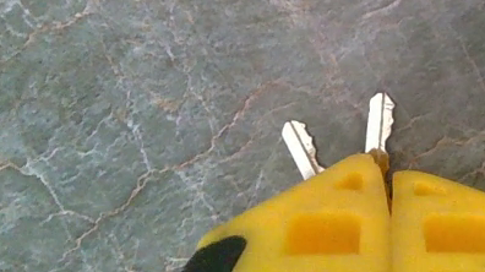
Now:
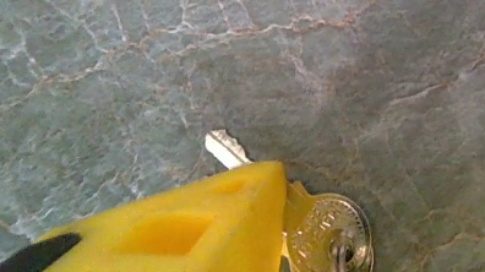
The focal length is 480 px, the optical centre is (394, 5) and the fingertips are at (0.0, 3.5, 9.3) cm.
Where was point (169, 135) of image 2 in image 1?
[157, 69]
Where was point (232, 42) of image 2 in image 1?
out of view
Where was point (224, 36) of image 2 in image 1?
out of view
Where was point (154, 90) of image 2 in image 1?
[140, 27]
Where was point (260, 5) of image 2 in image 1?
out of view
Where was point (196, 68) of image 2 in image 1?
[177, 2]
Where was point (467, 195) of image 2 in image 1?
[447, 100]
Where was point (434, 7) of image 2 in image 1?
out of view
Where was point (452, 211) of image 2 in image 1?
[433, 117]
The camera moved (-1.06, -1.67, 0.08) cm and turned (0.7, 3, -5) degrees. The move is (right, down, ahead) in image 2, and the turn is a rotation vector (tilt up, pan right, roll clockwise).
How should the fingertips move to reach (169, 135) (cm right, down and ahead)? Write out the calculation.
In image 1: (157, 69)
Lens distortion: small
With the camera's turn undone = (157, 69) rotated by (-0.7, -3, 5) degrees = (119, 54)
Shift in y = 54 - 135 = -81 px
Pixels from centre = 54 - 5 = 49 px
Depth = (focal length × move down - pixels from centre × move ahead) / shift = (480 × (-1.67) - 49 × 0.08) / (-81) = (-801.6 - 3.92) / (-81) = -805.52 / (-81) = 9.9 cm
Right of the camera = (x - centre x) × depth / focal length = (169 - 394) × 9.9 / 480 = -4.6 cm
Down from the camera = (y - centre y) × depth / focal length = (135 - 5) × 9.9 / 480 = 2.7 cm
From the fingertips = (right, down, depth) - fingertips = (-4.6, 2.7, 9.9) - (0.0, 3.5, 9.3) = (-4.6, -0.8, 0.6) cm
Between the fingers? maybe
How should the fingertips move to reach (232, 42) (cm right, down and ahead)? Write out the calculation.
In image 1: out of view, so can't triangulate
Depth by eye ≈ 9.9 cm
Right of the camera = (x - centre x) × depth / focal length = (232 - 394) × 9.9 / 480 = -3.3 cm
Down from the camera = (y - centre y) × depth / focal length = (42 - 5) × 9.9 / 480 = 0.8 cm
From the fingertips = (right, down, depth) - fingertips = (-3.3, 0.8, 9.9) - (0.0, 3.5, 9.3) = (-3.3, -2.7, 0.6) cm
Between the fingers? no
